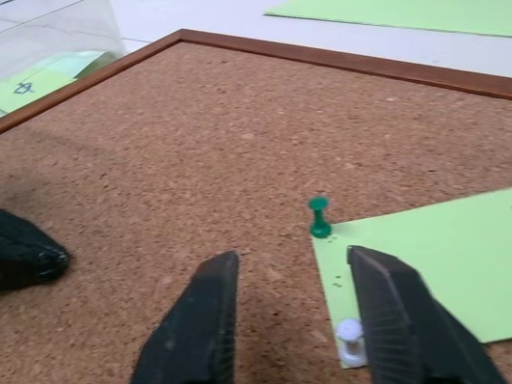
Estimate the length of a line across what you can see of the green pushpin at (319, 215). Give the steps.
Actual span ≈ 1.4 cm
Edge pixels: (319, 196), (320, 237)
Apparent span = √((320 − 319)² + (237 − 196)²) = 41 px
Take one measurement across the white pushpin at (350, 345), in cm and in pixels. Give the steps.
Actual span ≈ 1.2 cm
Edge pixels: (347, 318), (354, 367)
Apparent span = √((354 − 347)² + (367 − 318)²) = 49 px
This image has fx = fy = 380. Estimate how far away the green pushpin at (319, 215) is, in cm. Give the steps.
Distance from the camera = focal length × actual span / apparent span = 380 × 1.4 / 41 = 13.0 cm
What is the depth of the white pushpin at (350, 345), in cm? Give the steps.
Distance from the camera = focal length × actual span / apparent span = 380 × 1.2 / 49 = 9.3 cm
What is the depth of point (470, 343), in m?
0.06
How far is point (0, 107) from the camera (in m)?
0.27
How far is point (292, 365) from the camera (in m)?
0.10
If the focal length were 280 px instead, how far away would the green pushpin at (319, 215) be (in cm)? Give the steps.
Distance from the camera = focal length × actual span / apparent span = 280 × 1.4 / 41 = 9.6 cm
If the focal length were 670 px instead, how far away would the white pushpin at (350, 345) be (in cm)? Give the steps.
Distance from the camera = focal length × actual span / apparent span = 670 × 1.2 / 49 = 16.4 cm
